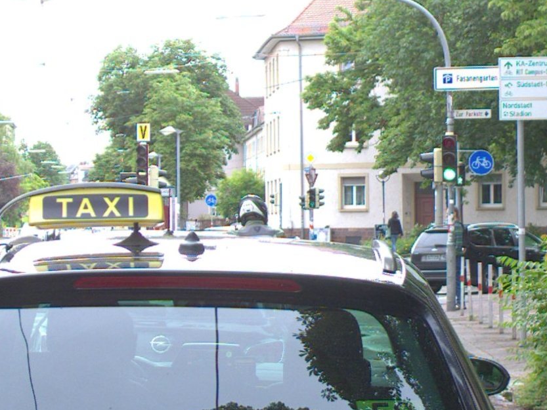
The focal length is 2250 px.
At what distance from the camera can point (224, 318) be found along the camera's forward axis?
485cm

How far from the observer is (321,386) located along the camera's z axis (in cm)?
471

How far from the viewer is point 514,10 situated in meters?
56.4

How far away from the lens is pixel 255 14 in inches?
2916
